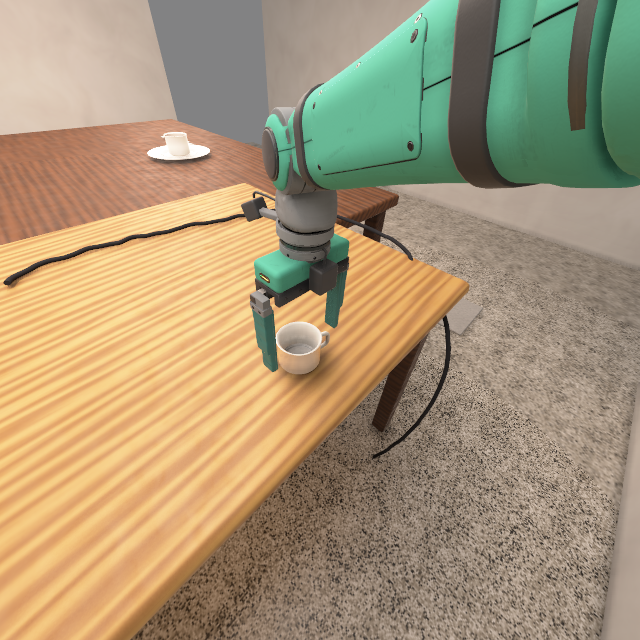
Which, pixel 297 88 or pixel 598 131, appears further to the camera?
pixel 297 88

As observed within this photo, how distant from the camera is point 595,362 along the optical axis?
1.570 meters

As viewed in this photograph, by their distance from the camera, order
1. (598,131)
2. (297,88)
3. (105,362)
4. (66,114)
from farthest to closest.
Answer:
(297,88) → (66,114) → (105,362) → (598,131)

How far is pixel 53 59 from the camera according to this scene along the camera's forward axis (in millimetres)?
2474

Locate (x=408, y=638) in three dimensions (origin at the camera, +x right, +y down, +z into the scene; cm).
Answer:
(24.7, 88.8, 79.9)

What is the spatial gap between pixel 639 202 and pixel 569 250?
0.498 m

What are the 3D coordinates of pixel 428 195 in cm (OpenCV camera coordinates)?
(120.0, -137.7, 316.9)

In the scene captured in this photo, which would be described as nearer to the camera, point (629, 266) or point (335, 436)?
point (335, 436)

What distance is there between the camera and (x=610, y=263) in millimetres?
2365

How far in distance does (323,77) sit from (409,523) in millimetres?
4274

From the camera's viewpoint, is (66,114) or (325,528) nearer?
(325,528)

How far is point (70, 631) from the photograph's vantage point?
0.280 meters

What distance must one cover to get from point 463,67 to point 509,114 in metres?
0.025

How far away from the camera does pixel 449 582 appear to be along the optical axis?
0.888m

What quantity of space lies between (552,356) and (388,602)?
1.459 metres

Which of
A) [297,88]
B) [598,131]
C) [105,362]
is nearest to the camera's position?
[598,131]

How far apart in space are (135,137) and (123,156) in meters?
0.432

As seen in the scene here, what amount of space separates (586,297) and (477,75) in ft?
8.651

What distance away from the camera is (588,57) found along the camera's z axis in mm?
65

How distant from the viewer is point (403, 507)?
1029mm

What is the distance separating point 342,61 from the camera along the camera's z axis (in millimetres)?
3124

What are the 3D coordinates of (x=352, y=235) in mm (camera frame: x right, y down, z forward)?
(103, -267, 906)

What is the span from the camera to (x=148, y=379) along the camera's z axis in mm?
491
